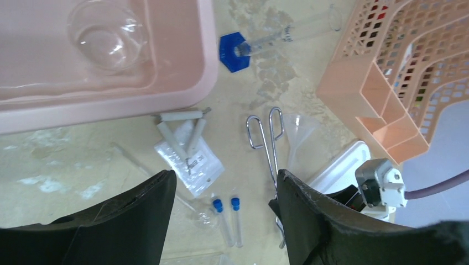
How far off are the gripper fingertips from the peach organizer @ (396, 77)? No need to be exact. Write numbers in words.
forty-three centimetres
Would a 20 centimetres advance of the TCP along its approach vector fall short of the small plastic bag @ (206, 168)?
no
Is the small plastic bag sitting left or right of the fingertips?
left
